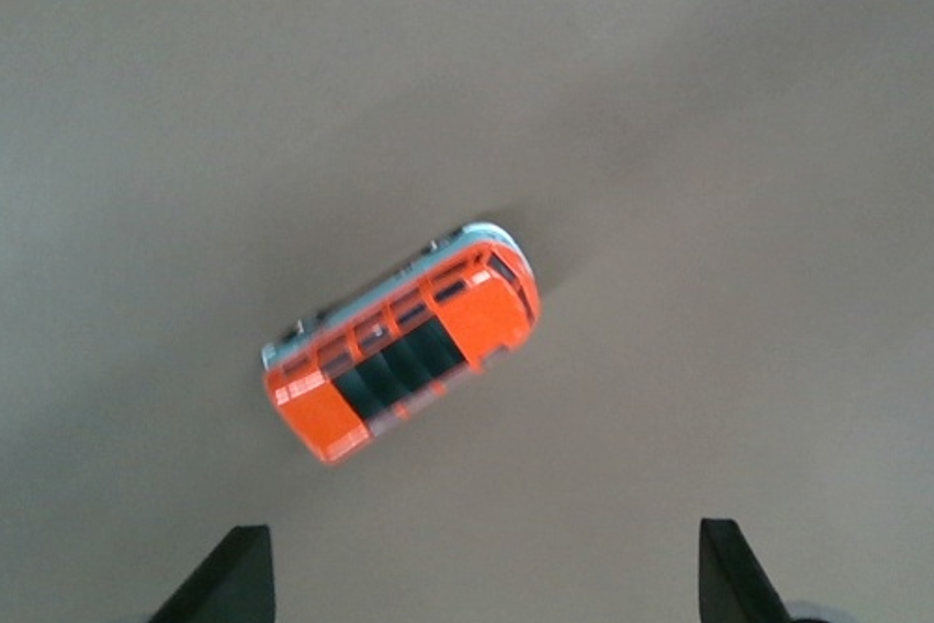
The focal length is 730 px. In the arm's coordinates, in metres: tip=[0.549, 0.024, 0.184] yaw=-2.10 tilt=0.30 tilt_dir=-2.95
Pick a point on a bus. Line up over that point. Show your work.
Bus: at (401, 362)
Spot straight below the gripper: (440, 316)
Offset right in the picture ≈ -0.017 m
Offset up in the picture ≈ -0.019 m
Picture right, in the arm's axes = (cos(yaw), sin(yaw)) = (cos(-2.10), sin(-2.10)) = (-0.505, -0.863)
Picture up, in the arm's axes = (-sin(yaw), cos(yaw)) = (0.863, -0.505)
Move = offset right × picture right + offset up × picture up = -0.017 × (-0.505, -0.863) + (-0.019) × (0.863, -0.505) = (-0.008, 0.024) m
New position = tip + move = (0.549, 0.024) + (-0.008, 0.024) = (0.541, 0.048) m
Distance to move = √((-0.008)² + 0.024²) = 0.025 m
Lined up before moving (within 0.02 m)? 0.025 ≥ 0.02, so no
